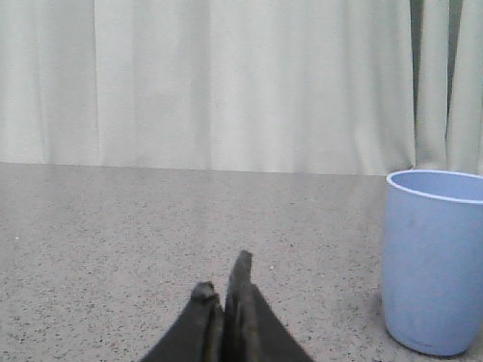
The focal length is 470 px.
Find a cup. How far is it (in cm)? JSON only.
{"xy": [452, 221], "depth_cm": 26.1}
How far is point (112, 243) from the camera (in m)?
0.47
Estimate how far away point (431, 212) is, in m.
0.27
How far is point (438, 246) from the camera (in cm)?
26.9
